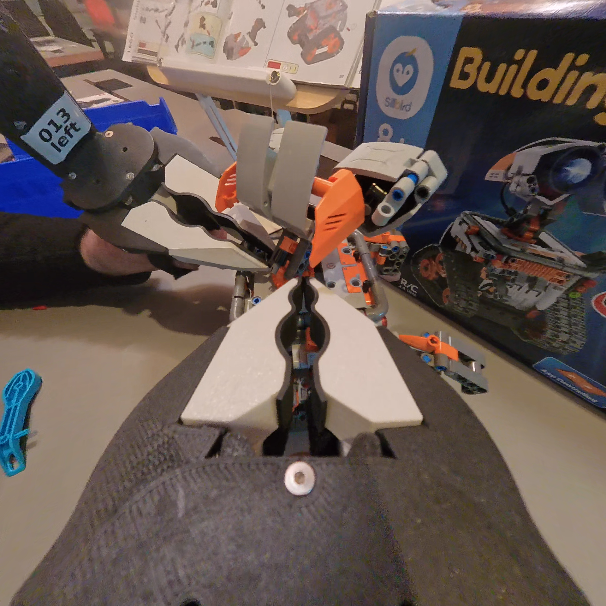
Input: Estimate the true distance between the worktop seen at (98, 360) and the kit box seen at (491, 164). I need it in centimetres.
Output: Roughly 38.5 centimetres
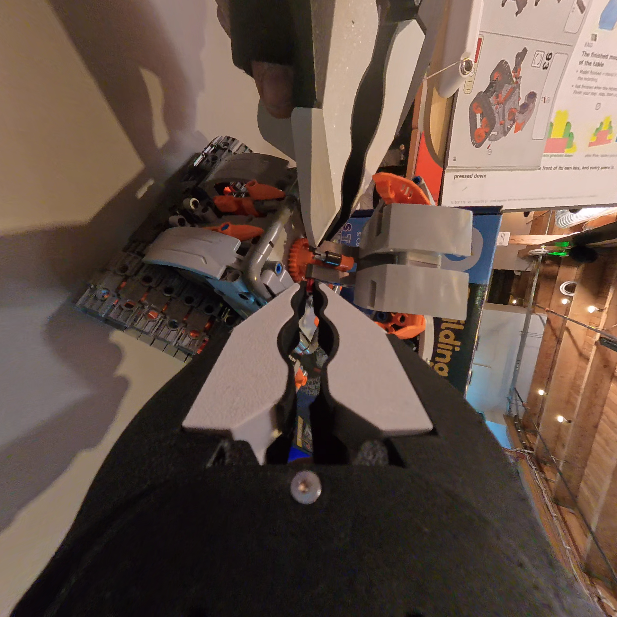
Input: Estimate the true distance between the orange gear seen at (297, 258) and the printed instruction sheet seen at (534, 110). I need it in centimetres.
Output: Roughly 31.7 centimetres
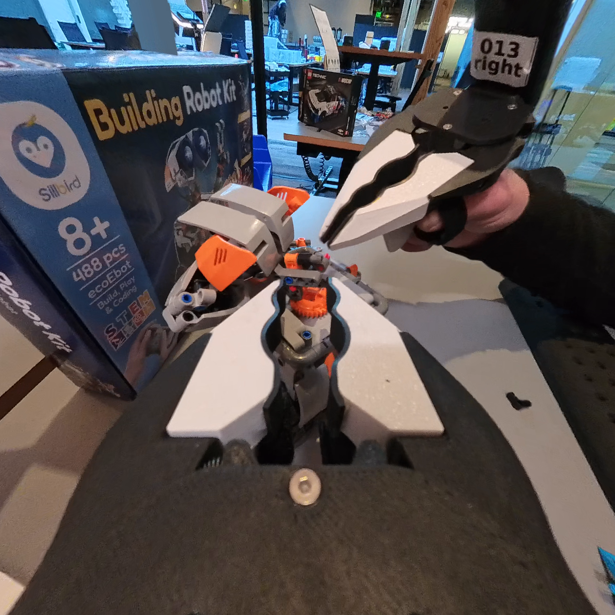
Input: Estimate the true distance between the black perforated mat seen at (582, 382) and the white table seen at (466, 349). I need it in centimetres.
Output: Roughly 10.4 centimetres
